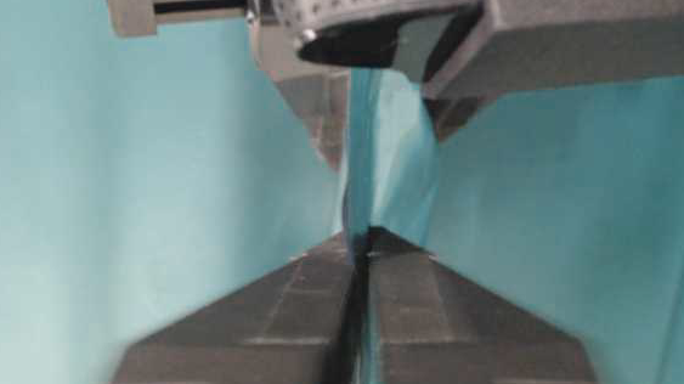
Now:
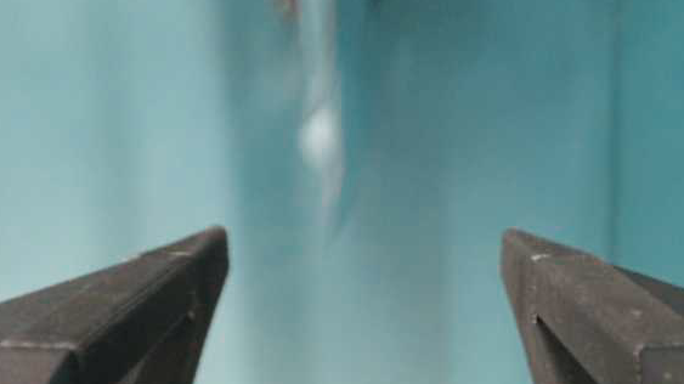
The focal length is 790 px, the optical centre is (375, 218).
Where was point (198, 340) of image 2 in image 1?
on the gripper
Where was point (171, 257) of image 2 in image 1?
on the gripper
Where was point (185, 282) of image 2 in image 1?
on the gripper
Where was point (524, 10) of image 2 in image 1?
[580, 190]
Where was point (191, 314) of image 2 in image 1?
on the gripper
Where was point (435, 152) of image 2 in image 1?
hidden
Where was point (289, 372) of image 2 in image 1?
out of view
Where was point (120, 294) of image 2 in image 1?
on the gripper
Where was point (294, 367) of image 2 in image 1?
out of view
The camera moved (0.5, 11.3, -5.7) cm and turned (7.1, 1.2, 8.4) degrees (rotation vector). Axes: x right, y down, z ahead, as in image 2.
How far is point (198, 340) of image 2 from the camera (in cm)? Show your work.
Same point in image 1: it moves with the camera, so can't triangulate
Estimated depth ~ 13.8 cm
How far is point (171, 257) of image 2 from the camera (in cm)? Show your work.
Same point in image 1: it moves with the camera, so can't triangulate
Estimated depth ~ 13.0 cm
